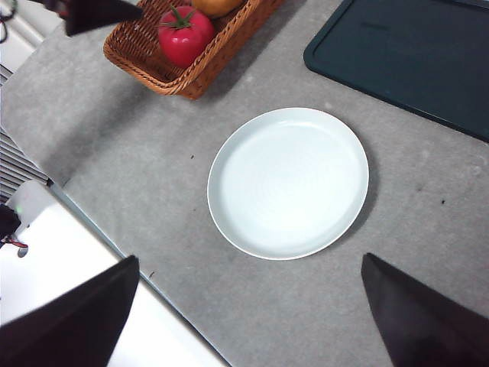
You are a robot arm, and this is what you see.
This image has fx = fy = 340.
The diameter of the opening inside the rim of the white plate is 7 inches.
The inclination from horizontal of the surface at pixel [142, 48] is 64 degrees.
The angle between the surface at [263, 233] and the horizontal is 3 degrees.
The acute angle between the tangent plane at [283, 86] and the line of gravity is 90 degrees.
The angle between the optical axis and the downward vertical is 30 degrees.
